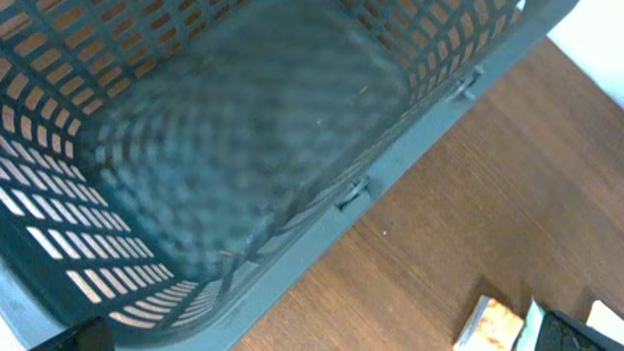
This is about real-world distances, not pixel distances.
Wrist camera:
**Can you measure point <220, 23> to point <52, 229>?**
approx. 330mm

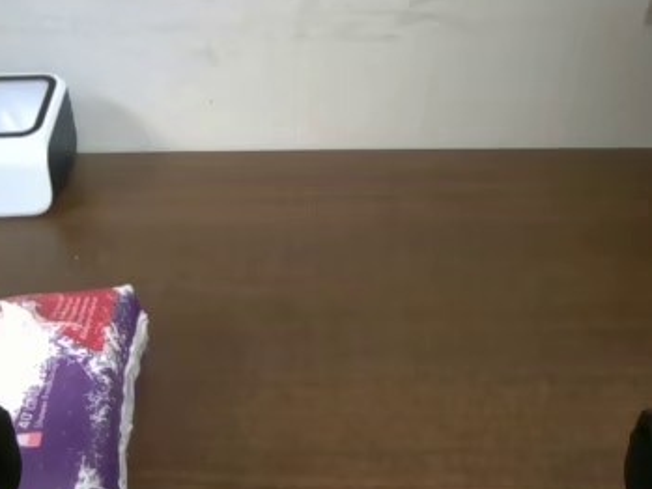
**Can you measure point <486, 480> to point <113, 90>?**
approx. 494mm

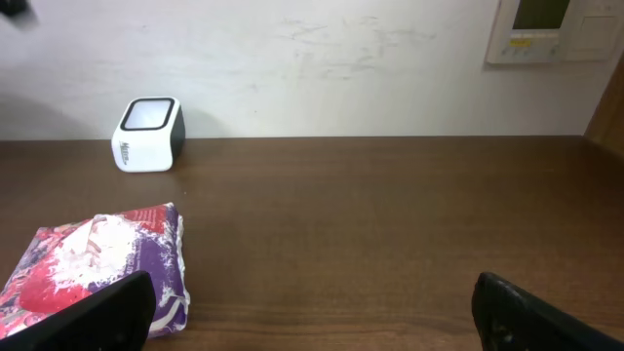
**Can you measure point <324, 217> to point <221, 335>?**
approx. 187mm

